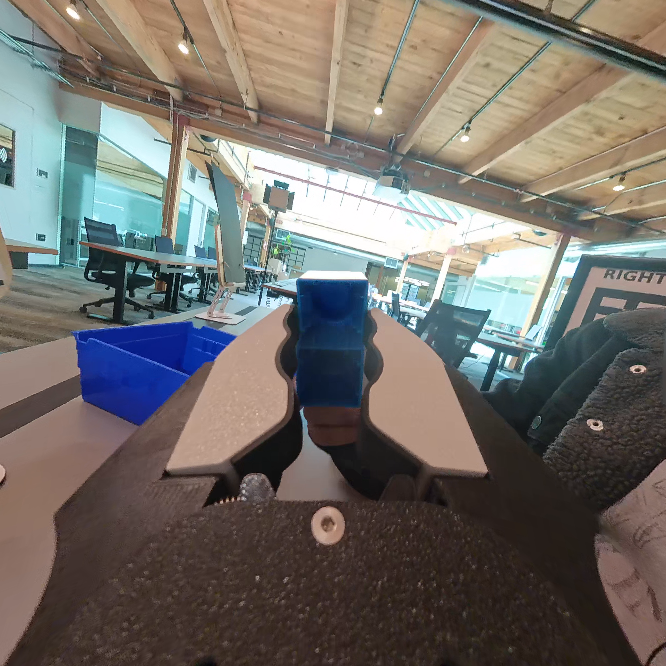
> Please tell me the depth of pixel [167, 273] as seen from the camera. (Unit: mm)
3890
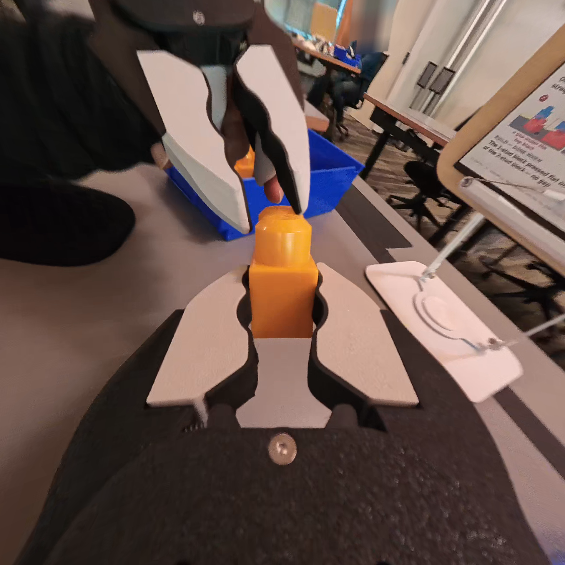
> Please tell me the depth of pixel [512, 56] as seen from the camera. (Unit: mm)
3315
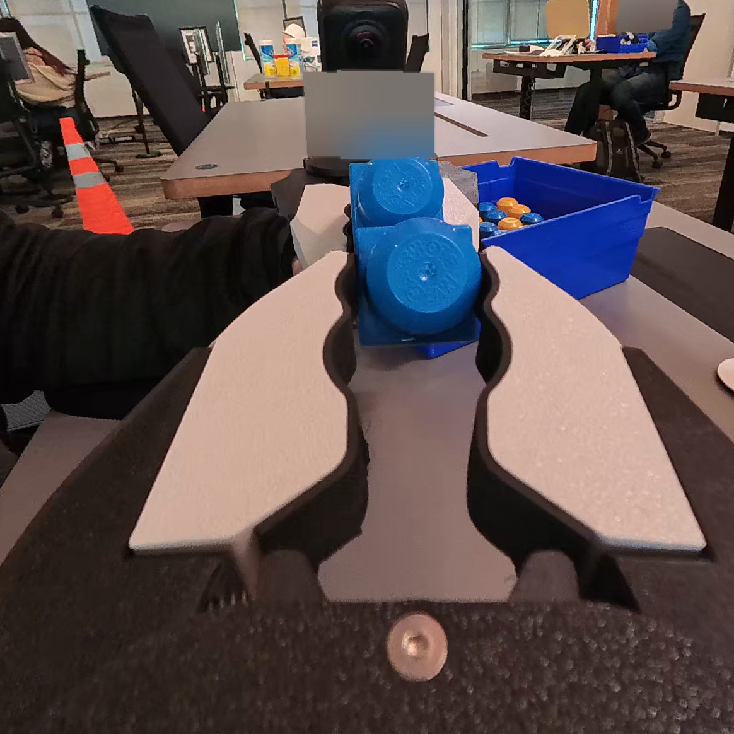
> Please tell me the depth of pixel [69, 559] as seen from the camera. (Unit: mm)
69
